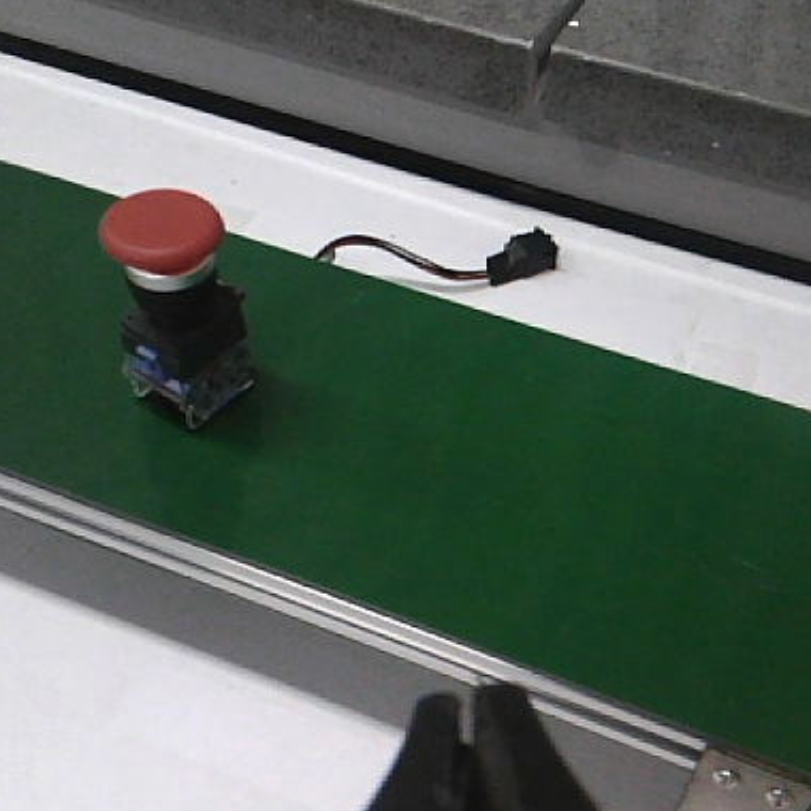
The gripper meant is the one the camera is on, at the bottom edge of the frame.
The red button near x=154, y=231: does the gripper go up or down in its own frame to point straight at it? Up.
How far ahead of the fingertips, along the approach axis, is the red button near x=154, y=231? 22.6 centimetres.
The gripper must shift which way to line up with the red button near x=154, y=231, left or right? Left.
